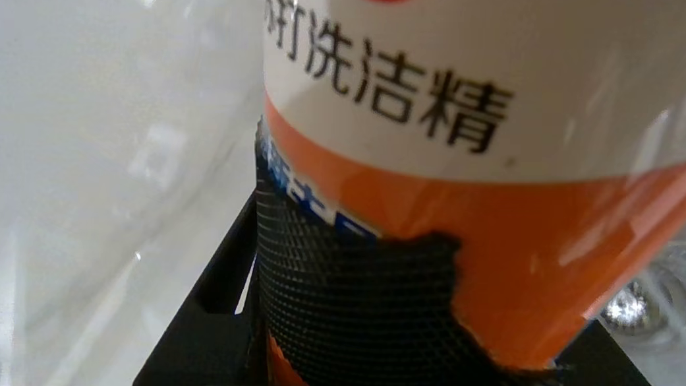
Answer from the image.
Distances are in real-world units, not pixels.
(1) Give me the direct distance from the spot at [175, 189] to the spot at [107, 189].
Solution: About 61 mm
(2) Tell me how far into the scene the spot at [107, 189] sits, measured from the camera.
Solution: About 394 mm
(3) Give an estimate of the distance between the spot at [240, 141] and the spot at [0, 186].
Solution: About 208 mm
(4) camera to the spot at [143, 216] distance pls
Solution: About 410 mm
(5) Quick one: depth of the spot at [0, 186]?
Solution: About 353 mm
